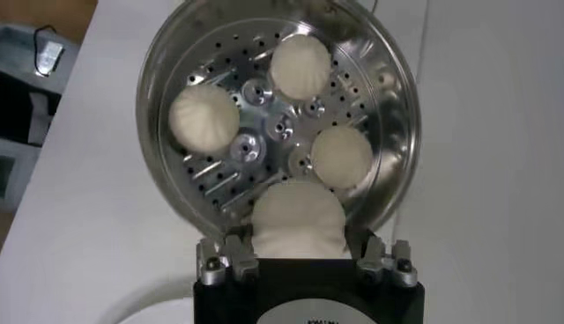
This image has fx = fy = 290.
Euclidean distance the steamer at (151, 80) to the spot at (456, 125) (centimeters): 59.4
distance from camera to the spot at (221, 227) (centimeters): 31.9
the steamer at (151, 80) depth (centimeters): 26.8
the spot at (21, 73) camera distance (centimeters): 83.9
distance the spot at (221, 227) to the spot at (36, 172) (centimeters): 32.3
measured depth of the spot at (355, 234) (centimeters): 21.6
the spot at (330, 233) camera distance (centimeters): 22.7
